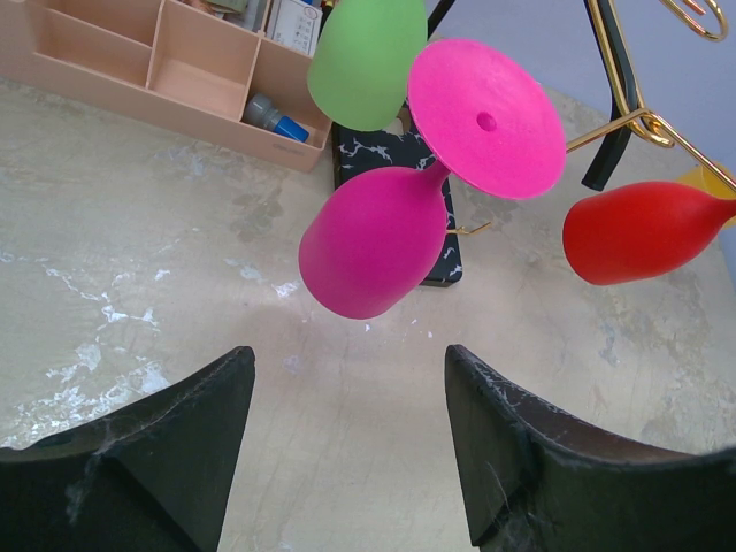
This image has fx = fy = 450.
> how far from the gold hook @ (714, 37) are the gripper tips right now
347 mm
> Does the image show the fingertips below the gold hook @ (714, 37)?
yes
